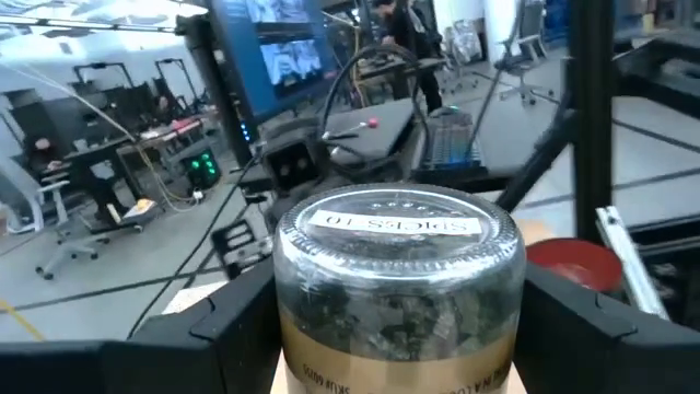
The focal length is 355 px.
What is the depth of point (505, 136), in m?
0.830
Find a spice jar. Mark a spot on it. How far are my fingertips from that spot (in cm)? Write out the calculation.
Where the fingertips would meet: at (386, 262), depth ~ 11.0 cm
Spice jar: at (396, 286), depth ~ 6.5 cm
Forward = object depth - fingertip depth = 6.5 - 11.0 = -4.5 cm
Right of the fingertips ~ -0.2 cm
Down from the fingertips ~ -0.3 cm
Total distance = sqrt(forward**2 + right**2 + down**2) = sqrt((-4.5)**2 + (-0.2)**2 + (-0.3)**2) = 4.5 cm
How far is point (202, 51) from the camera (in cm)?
87.6
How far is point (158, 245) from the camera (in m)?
3.352
